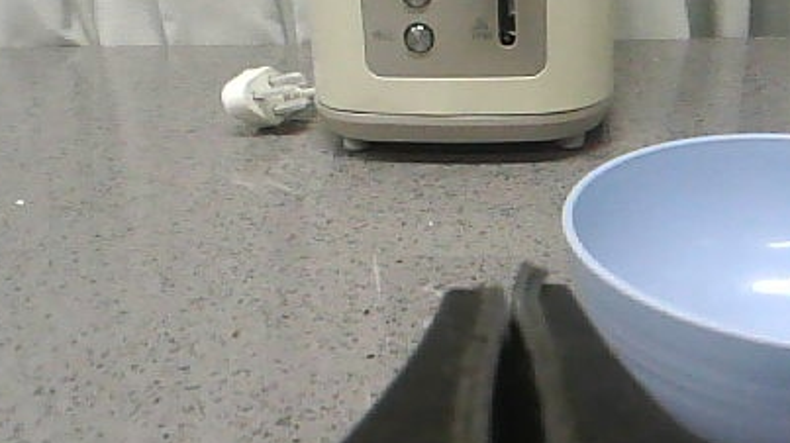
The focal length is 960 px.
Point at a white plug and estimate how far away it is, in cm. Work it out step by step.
Location: (261, 97)
Endpoints: (268, 67), (268, 126)
Apparent size = 126 - 67 = 59 px
Actual size ~ 3.2 cm
Depth = focal length * actual size / apparent size = 960 * 3.2 / 59 = 52.1 cm
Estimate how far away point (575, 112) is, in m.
0.449
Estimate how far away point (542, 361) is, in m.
0.096
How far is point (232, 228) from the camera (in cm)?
39.4
